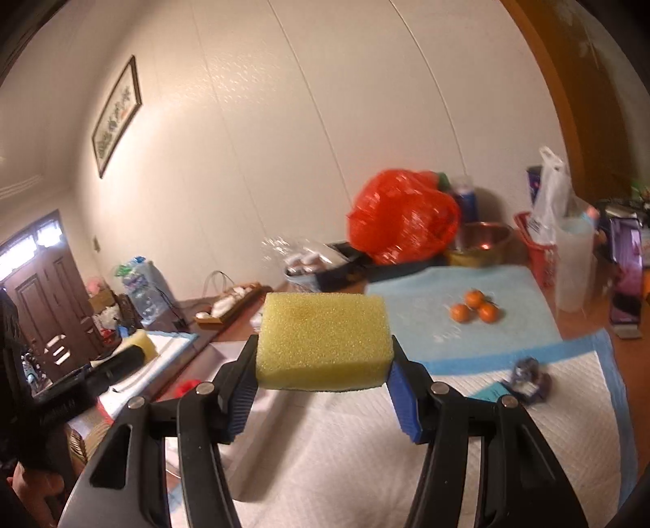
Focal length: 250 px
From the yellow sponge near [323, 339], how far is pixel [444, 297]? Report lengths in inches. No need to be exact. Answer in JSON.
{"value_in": 17}
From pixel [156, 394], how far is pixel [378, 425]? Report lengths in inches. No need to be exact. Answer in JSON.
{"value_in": 27}
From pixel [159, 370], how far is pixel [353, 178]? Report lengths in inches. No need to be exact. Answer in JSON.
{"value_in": 37}
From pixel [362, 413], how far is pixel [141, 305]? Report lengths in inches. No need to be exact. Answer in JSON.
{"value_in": 71}
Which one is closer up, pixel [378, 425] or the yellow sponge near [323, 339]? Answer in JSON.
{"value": "yellow sponge near [323, 339]"}
